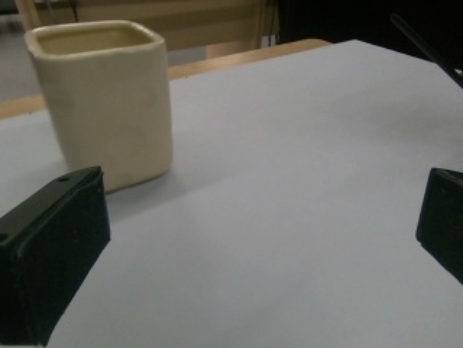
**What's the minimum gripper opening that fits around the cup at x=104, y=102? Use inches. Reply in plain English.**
The cup at x=104, y=102 is roughly 3.1 in across.

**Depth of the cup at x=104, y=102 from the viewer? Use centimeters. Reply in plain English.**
The camera is separated from the cup at x=104, y=102 by 20.0 cm.

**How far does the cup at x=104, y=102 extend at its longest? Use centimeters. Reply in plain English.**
At its longest, the cup at x=104, y=102 measures roughly 13.1 cm.

